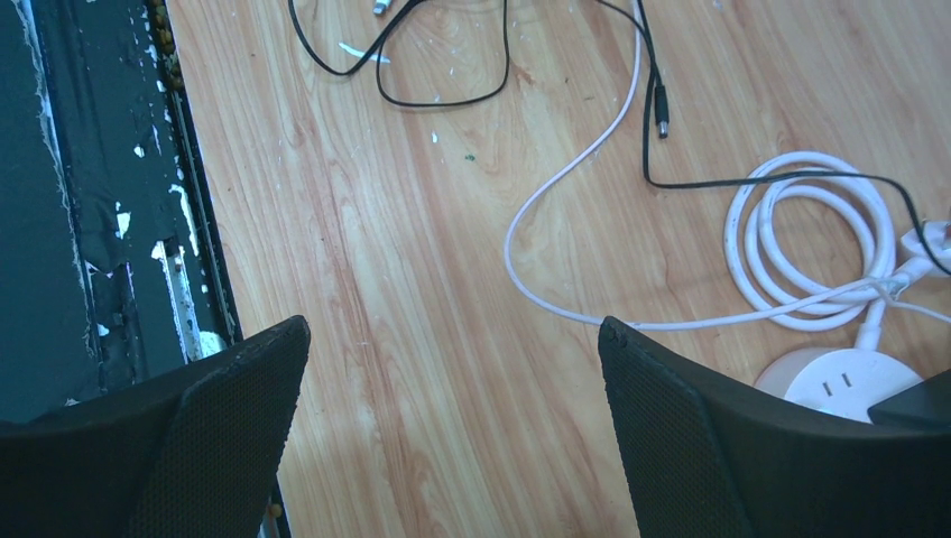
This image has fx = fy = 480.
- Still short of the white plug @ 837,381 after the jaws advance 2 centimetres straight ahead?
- Yes.
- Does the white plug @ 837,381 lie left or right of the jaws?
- Right.
